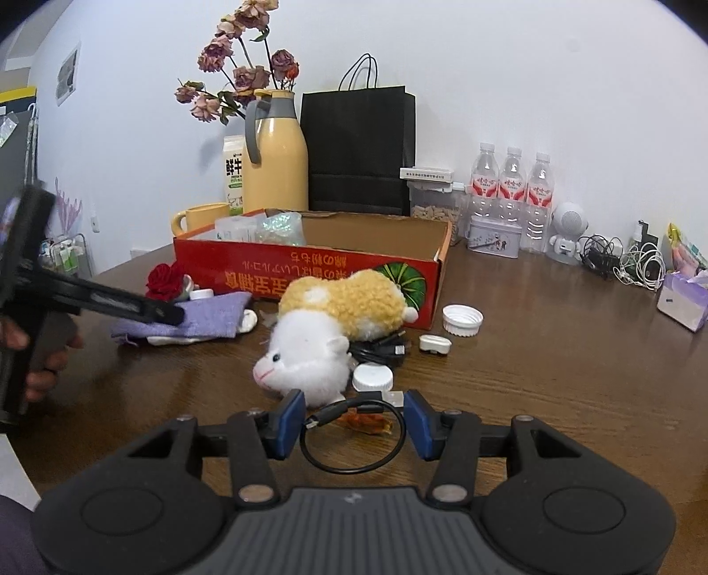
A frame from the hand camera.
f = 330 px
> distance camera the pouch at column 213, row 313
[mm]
The pouch at column 213, row 313 sits about 301 millimeters away.
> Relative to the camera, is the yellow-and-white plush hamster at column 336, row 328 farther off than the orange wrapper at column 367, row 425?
yes
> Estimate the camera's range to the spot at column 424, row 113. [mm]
Somewhere near 636 millimeters.
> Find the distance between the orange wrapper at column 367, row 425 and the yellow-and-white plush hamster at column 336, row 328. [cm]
~7.1 centimeters
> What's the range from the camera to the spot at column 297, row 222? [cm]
The depth is 39.5 centimeters.
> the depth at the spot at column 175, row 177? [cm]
About 96.4 centimeters from the camera.
